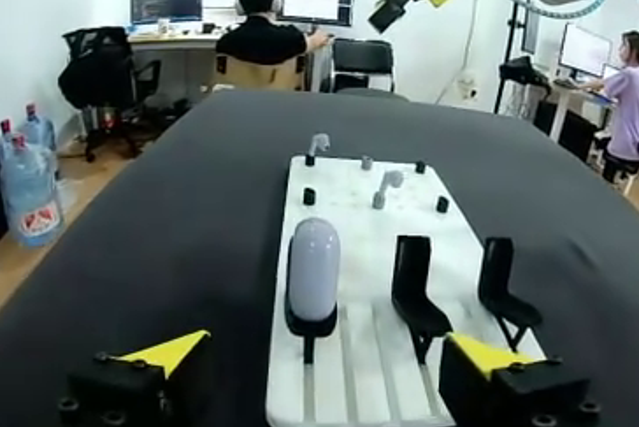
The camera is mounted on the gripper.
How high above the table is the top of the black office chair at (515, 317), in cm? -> 4.8
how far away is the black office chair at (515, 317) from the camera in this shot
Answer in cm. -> 18.1
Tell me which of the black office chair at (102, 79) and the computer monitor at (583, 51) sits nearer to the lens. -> black office chair
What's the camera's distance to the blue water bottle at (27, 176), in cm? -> 112.1
